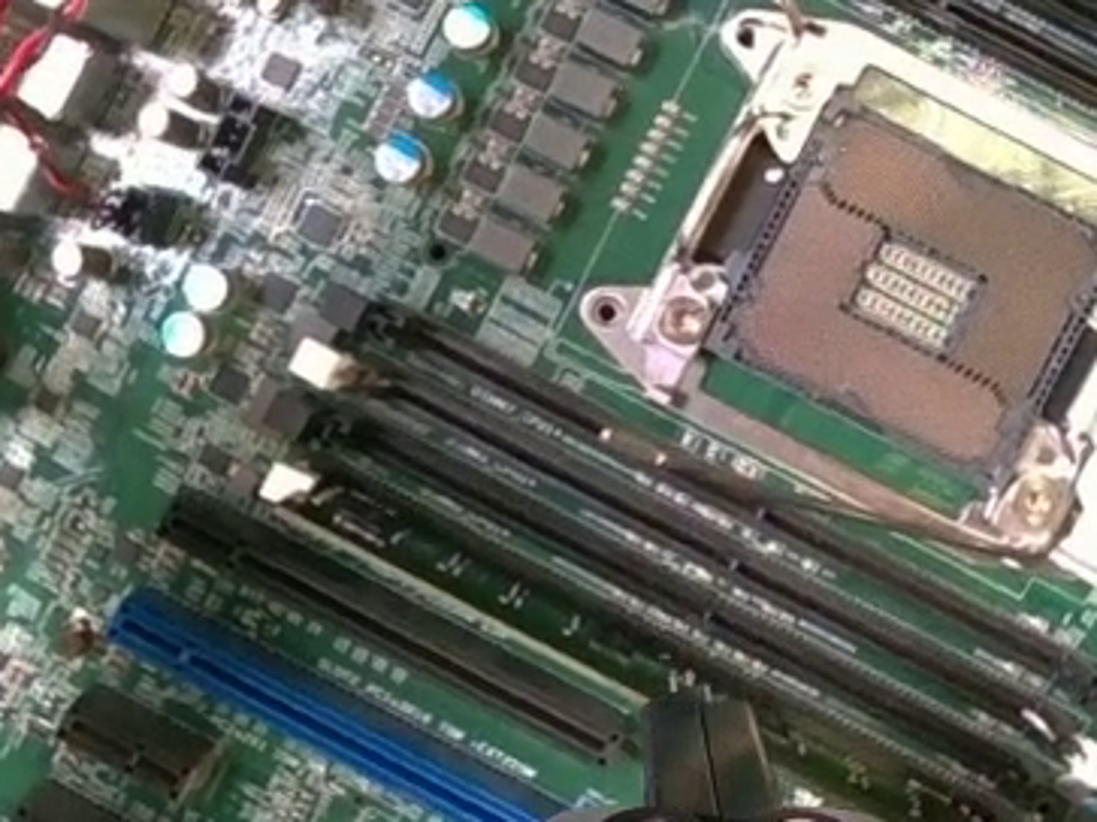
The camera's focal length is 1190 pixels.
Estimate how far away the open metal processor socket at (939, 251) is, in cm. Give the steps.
True size ≈ 7.7 cm
Edge pixels: (819, 485), (1016, 103)
Size in the image = √((1016 - 819)² + (485 - 103)²) = 430 px
Depth = focal length × true size / size in the image = 1190 × 7.7 / 430 = 21.3 cm
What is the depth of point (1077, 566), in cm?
19.7
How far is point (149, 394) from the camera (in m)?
0.220
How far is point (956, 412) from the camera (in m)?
0.213
